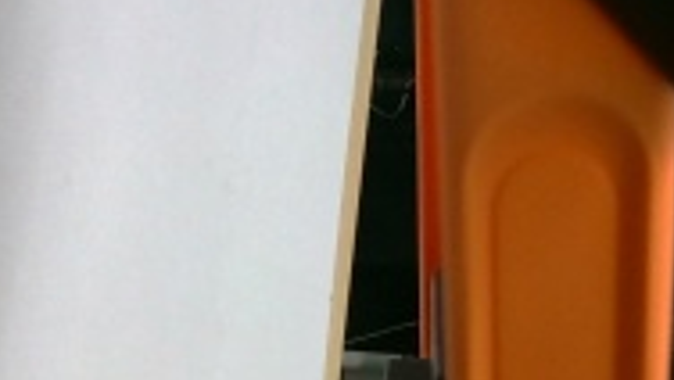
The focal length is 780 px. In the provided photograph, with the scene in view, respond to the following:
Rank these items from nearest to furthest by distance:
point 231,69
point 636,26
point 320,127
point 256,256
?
point 636,26
point 231,69
point 256,256
point 320,127

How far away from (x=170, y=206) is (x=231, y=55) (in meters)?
0.076

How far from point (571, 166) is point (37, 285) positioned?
0.203 m

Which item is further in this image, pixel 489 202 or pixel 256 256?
pixel 256 256

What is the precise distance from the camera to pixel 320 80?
426mm

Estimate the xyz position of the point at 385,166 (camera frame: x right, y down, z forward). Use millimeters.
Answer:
(127, -56, 1973)

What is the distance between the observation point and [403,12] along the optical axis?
1.637 meters

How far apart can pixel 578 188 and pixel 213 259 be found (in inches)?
10.99

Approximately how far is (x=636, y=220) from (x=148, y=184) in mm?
241

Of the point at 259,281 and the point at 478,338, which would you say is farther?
the point at 259,281

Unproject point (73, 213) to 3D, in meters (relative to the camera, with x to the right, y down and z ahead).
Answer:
(-0.074, 0.007, 0.235)

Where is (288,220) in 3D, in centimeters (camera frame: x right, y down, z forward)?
(-2.2, 1.6, 38.7)

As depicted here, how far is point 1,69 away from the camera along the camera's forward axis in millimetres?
210

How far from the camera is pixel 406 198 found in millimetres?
1855

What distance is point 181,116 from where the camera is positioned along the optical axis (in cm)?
29.1

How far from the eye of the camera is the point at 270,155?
1.197ft

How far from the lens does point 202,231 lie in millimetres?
306

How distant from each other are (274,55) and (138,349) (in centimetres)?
15.6

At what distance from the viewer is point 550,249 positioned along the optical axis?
44mm

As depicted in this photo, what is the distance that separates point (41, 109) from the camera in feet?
0.731

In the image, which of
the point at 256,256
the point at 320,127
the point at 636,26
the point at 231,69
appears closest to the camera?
the point at 636,26

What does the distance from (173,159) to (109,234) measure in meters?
0.045
